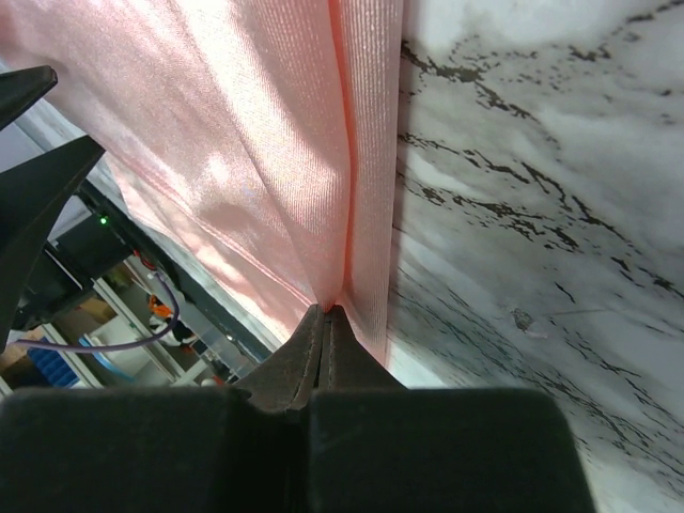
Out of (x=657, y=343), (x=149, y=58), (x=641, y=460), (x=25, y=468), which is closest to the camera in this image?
(x=25, y=468)

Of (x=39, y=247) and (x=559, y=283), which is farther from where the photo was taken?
(x=39, y=247)

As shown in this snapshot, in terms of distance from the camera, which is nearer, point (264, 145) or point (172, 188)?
point (264, 145)

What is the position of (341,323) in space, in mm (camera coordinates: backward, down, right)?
(-123, 19, -1)

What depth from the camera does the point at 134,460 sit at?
0.100 feet

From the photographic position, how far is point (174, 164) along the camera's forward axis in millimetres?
183

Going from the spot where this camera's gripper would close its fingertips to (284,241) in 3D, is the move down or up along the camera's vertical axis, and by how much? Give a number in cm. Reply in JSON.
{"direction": "up", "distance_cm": 2.6}

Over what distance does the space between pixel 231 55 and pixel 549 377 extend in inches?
4.18

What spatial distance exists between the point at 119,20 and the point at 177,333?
2.232 meters

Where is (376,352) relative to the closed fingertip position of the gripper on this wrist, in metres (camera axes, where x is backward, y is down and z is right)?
(-0.011, 0.016, 0.018)

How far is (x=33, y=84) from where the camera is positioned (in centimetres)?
18.7

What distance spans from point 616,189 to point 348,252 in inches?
2.92

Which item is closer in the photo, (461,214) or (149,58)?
(461,214)

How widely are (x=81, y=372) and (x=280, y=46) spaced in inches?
94.87

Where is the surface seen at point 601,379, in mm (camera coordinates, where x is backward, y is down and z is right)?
(-85, 25, 52)

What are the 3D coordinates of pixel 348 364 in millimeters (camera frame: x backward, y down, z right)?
(-90, 23, 1)

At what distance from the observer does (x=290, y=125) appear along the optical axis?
99 millimetres

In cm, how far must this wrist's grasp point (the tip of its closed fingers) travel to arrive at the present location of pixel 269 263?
4.5

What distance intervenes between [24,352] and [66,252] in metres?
2.280

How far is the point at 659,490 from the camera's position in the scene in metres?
0.097

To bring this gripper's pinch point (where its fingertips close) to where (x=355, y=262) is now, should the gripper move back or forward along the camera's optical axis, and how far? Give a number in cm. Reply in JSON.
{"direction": "back", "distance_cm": 2.7}

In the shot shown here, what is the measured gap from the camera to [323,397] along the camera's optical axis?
0.034 m

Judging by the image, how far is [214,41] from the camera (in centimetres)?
9.9

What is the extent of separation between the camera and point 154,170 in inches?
8.23

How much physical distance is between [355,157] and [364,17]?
3.1cm

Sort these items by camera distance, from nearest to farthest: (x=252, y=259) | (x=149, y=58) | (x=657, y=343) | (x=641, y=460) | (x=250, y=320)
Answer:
(x=657, y=343) < (x=641, y=460) < (x=149, y=58) < (x=252, y=259) < (x=250, y=320)

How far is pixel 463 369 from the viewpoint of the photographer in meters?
0.125
